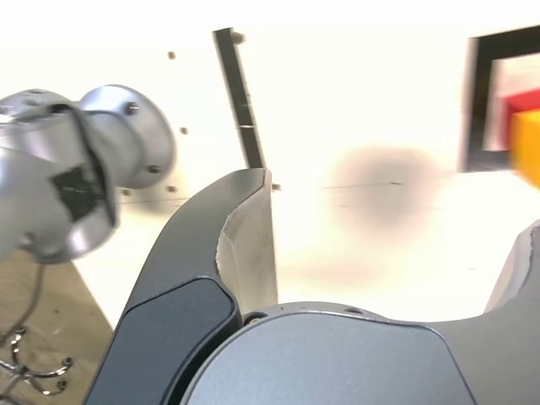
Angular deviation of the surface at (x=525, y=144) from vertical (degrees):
7
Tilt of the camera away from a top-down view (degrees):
33
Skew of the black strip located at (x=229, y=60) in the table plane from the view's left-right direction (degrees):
78
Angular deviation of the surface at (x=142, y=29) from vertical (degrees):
90
